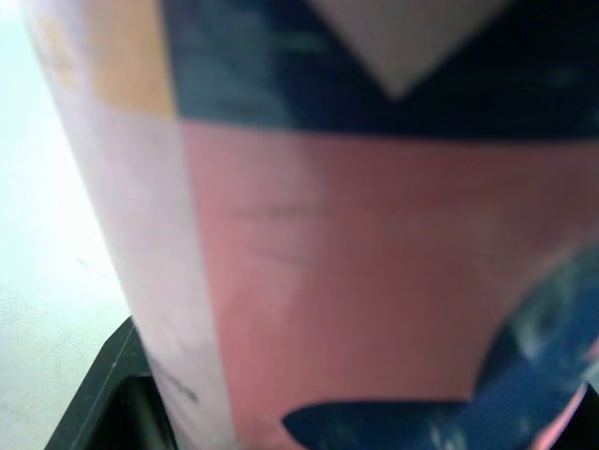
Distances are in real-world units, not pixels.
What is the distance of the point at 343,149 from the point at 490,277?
0.035m

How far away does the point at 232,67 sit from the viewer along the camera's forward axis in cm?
5.3

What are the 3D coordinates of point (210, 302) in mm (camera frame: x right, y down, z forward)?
(-15, 13, 61)

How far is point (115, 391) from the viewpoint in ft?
0.205

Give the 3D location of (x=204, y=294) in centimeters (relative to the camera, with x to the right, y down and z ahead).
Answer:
(-1.6, 1.2, 6.1)

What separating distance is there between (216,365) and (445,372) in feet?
0.122

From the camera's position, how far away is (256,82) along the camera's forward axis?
53 mm

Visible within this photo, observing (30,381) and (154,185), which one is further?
(30,381)

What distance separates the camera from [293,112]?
52 mm

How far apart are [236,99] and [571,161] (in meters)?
0.065

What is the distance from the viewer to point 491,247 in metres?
0.065

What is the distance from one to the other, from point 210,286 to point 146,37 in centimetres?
4.1

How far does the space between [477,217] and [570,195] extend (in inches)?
1.49

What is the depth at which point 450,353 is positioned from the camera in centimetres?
5.7

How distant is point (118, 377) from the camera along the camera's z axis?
6.4 cm

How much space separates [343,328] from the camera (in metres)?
0.057

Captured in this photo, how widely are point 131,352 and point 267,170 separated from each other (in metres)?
0.042

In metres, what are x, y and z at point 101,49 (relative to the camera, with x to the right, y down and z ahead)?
(-0.037, -0.032, 0.067)

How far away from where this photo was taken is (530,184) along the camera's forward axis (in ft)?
0.231

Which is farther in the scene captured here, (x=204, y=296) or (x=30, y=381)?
(x=30, y=381)
